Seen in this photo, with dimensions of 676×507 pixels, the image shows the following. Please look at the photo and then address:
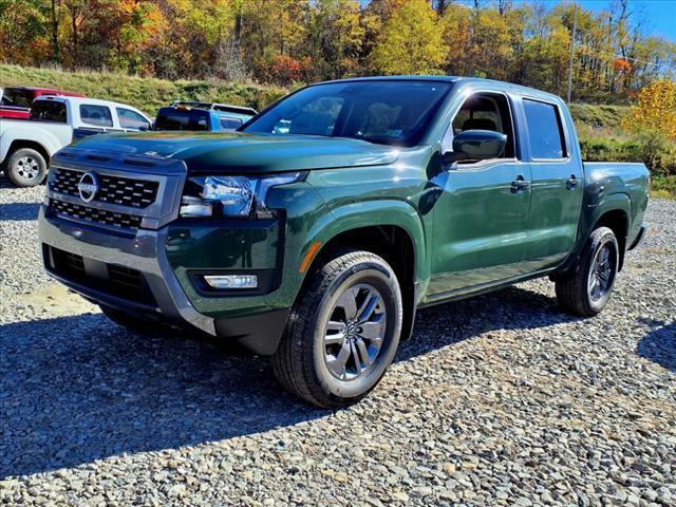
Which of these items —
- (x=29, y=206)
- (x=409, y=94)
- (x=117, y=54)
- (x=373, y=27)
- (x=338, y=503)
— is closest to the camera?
(x=338, y=503)

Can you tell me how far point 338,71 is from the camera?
58.5 meters

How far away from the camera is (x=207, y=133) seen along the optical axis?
3.76 m

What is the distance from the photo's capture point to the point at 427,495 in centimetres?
273

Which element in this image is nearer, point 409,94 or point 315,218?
point 315,218

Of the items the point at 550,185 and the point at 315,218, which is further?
the point at 550,185

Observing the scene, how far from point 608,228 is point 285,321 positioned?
3976 mm

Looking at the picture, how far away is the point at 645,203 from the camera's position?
6.25 meters

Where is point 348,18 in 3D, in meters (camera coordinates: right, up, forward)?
(0.94, 22.08, 59.22)

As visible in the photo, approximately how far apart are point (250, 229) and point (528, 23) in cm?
8288

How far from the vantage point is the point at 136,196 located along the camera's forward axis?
3.01 meters

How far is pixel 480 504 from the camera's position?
270 cm

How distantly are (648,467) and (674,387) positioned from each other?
1322 millimetres

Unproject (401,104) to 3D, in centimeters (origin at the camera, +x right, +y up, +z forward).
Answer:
(42, 98, 415)

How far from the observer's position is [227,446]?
3.04m

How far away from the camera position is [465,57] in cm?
7169

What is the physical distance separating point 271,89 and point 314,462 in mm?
37554

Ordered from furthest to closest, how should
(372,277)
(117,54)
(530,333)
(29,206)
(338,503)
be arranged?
1. (117,54)
2. (29,206)
3. (530,333)
4. (372,277)
5. (338,503)

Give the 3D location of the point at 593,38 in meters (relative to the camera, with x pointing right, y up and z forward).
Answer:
(31.19, 26.28, 77.06)

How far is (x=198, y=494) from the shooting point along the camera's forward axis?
2.62m

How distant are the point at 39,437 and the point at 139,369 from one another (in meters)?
0.95

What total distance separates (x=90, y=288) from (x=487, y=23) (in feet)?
247

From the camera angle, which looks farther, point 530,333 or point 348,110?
point 530,333
